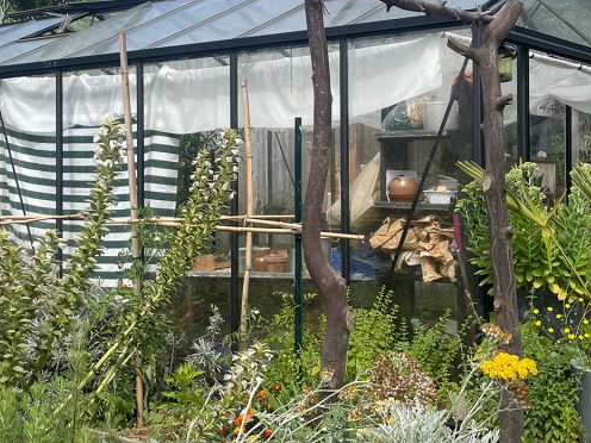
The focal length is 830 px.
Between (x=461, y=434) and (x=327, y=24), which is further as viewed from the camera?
(x=327, y=24)

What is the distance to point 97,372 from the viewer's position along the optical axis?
4019 millimetres

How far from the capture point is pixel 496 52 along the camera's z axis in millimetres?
3145

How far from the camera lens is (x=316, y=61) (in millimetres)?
2975

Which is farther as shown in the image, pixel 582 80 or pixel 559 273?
pixel 582 80

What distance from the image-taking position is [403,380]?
3012 millimetres

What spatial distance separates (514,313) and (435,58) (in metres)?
1.85

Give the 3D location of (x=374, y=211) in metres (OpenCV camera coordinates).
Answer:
(0.45, -0.06, 4.64)

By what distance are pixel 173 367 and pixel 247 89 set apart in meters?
1.79

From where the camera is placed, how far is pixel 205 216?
4.03 m

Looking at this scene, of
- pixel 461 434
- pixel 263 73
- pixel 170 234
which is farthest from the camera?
pixel 263 73

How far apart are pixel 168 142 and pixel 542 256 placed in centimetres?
259

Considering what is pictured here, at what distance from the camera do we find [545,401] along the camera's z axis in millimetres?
3491

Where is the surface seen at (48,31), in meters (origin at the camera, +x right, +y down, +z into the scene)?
(-2.22, -1.71, 7.47)

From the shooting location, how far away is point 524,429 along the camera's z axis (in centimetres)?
355

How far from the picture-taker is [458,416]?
3069mm

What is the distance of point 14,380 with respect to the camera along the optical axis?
3.10m

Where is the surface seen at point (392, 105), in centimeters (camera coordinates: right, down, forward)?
(55, -65, 460)

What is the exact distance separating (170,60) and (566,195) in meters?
2.70

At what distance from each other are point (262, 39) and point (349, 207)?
3.80 feet

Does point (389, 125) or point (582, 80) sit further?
point (582, 80)

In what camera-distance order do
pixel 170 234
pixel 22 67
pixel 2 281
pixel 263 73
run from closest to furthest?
1. pixel 2 281
2. pixel 170 234
3. pixel 263 73
4. pixel 22 67

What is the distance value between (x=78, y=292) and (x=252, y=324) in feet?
4.93
